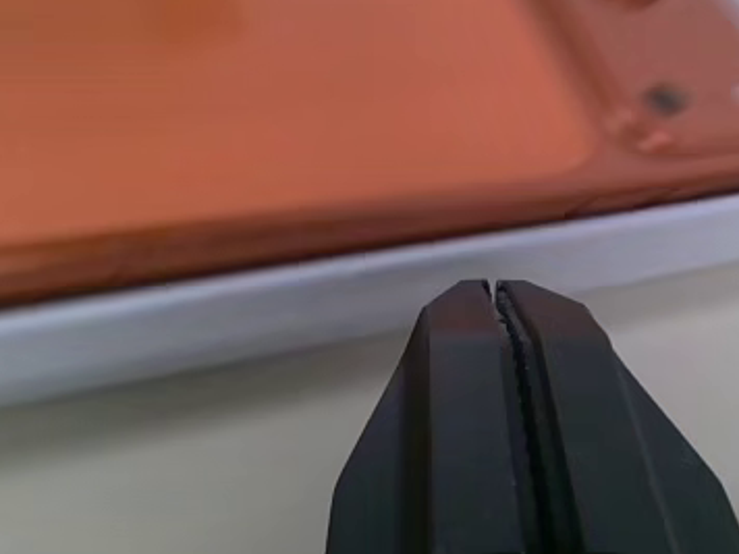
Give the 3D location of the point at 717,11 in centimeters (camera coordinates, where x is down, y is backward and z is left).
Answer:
(-5.8, -17.3, -7.6)

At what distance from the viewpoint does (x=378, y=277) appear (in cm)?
11.6

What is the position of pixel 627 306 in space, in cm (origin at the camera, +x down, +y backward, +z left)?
(0.5, -14.3, -4.6)

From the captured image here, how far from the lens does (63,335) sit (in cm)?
10.7

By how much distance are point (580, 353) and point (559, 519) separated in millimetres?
17

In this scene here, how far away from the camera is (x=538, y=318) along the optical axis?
0.077m

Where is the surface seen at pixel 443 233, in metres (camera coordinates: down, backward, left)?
(-0.007, -0.123, -0.011)

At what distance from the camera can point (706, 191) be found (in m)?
0.143

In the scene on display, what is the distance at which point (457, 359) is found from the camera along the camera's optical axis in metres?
0.074

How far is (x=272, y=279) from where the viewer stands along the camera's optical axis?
0.110 m

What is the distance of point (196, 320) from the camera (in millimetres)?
111

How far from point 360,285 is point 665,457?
59 millimetres

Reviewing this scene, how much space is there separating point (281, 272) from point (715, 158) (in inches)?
3.29

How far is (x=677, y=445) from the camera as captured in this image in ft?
0.217

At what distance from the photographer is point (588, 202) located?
0.133m
